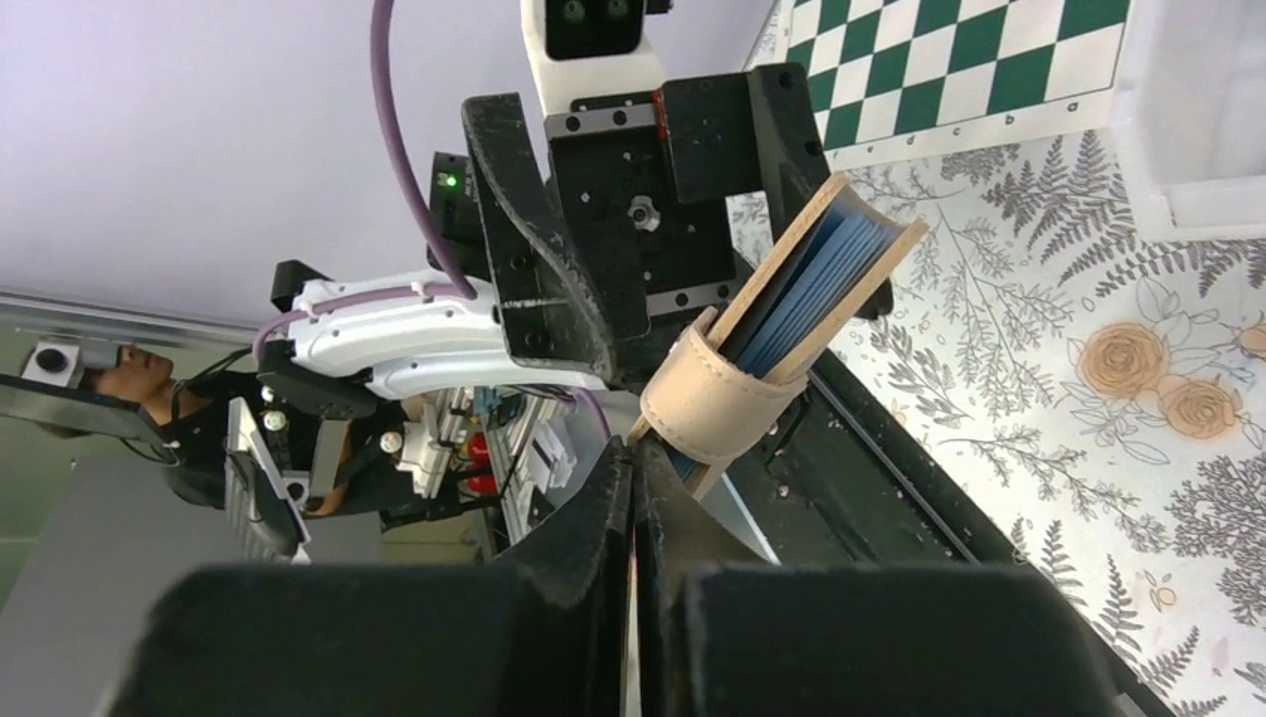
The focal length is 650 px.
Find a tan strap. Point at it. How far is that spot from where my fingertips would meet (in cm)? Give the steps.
Where the fingertips would meet: at (635, 445), depth ≈ 14.9 cm
Tan strap: at (709, 407), depth ≈ 13.2 cm
Forward = object depth - fingertip depth = 13.2 - 14.9 = -1.7 cm
Right of the fingertips ≈ 1.5 cm
Down from the fingertips ≈ -1.0 cm
Total distance = √(forward² + right² + down²) = √((-1.7)² + 1.5² + (-1.0)²) = 2.5 cm
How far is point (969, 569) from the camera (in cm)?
3.3
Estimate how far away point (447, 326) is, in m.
0.426
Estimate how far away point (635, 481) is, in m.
0.114
